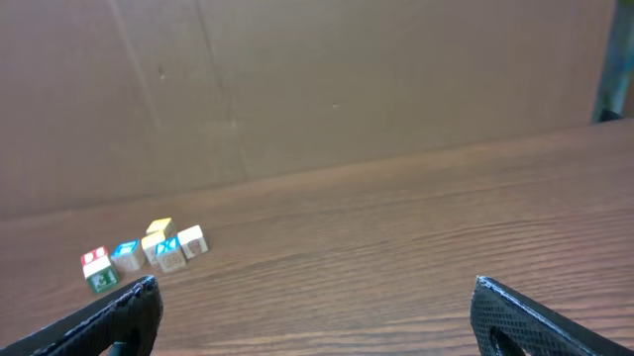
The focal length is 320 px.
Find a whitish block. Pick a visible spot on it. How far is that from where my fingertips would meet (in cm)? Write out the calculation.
Where the fingertips would meet: at (313, 294), depth ≈ 9.5 cm
Whitish block: at (129, 256), depth ≈ 42.8 cm
Forward = object depth - fingertip depth = 42.8 - 9.5 = 33.3 cm
Right of the fingertips ≈ -24.8 cm
Down from the fingertips ≈ 7.3 cm
Total distance = √(forward² + right² + down²) = √(33.3² + (-24.8)² + 7.3²) = 42.2 cm
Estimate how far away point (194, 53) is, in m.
0.55
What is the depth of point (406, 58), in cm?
54.7
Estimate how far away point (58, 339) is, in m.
0.06
